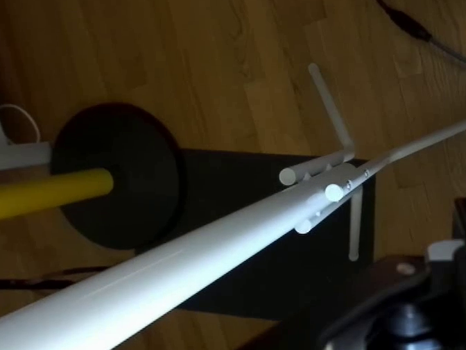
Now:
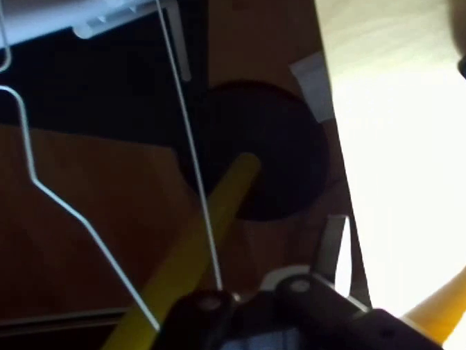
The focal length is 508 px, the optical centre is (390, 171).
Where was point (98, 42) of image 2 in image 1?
hidden
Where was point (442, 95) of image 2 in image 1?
out of view
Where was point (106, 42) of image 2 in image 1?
hidden
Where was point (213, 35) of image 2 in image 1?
[379, 213]
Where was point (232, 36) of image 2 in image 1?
[398, 213]
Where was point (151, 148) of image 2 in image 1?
hidden
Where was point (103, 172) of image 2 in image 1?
out of view
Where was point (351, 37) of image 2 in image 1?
out of view
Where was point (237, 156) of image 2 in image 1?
hidden
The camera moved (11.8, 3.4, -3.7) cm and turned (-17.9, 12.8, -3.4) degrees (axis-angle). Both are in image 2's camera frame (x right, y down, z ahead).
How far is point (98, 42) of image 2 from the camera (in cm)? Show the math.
Same point in image 1: hidden, so can't triangulate
Depth: about 108.0 cm
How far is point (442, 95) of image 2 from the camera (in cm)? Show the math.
Same point in image 1: out of view, so can't triangulate
Depth: about 37.4 cm
